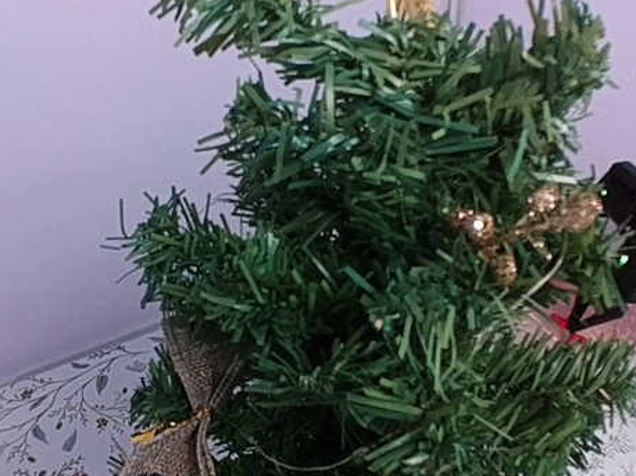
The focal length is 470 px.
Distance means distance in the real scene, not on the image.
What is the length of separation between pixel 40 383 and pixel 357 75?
0.52 metres

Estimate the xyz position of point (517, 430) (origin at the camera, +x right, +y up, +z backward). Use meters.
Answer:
(0.079, -0.074, -0.163)

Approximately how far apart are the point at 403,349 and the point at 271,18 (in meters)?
0.10

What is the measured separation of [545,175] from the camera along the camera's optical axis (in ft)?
0.47

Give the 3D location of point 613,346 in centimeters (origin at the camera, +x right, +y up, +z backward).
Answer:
(12.2, -4.3, -16.6)

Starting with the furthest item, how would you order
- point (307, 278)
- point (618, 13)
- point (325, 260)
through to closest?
point (618, 13) > point (325, 260) > point (307, 278)

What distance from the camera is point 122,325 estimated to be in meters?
0.57

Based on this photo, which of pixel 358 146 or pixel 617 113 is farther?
pixel 617 113

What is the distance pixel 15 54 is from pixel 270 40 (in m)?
0.39

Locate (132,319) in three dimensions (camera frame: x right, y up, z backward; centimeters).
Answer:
(-24.2, -10.7, -58.1)

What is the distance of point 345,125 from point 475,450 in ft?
0.33

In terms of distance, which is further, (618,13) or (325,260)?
(618,13)

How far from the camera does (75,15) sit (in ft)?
1.31

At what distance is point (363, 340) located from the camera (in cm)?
13.1

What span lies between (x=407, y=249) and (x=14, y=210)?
44.9 cm

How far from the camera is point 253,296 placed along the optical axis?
0.468ft

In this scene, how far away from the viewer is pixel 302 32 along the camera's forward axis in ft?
0.45

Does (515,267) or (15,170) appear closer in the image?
(515,267)

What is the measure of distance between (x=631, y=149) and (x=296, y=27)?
2.259ft

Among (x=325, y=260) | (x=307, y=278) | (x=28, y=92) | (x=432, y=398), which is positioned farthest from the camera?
(x=28, y=92)

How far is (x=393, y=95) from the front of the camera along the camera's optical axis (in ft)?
0.46

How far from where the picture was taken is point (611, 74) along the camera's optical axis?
60.3 cm

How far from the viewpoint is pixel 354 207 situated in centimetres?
15.2
